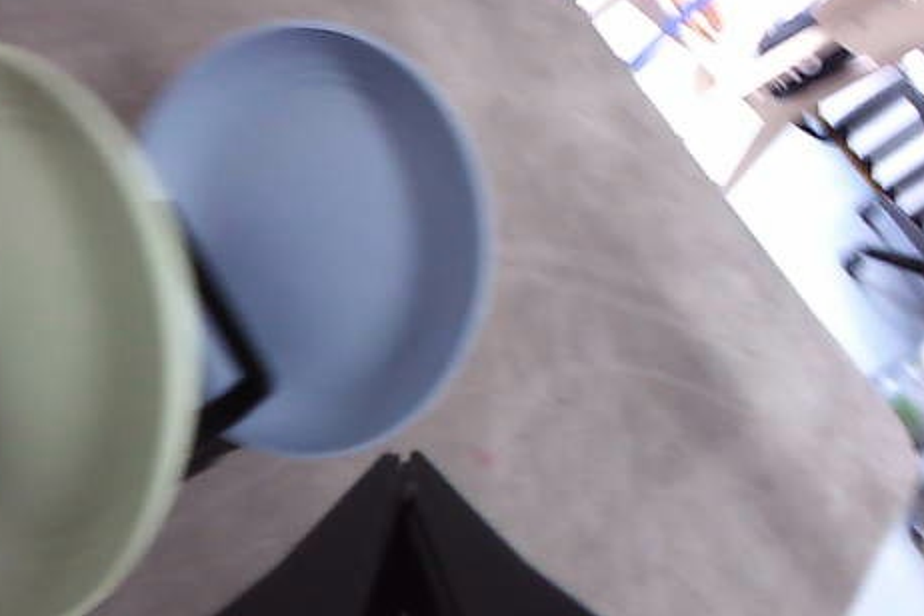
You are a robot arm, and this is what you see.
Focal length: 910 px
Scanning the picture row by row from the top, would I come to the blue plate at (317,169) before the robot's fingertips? Yes.
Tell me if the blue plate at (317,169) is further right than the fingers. No
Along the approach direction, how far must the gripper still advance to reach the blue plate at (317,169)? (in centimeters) 31.0 cm forward.
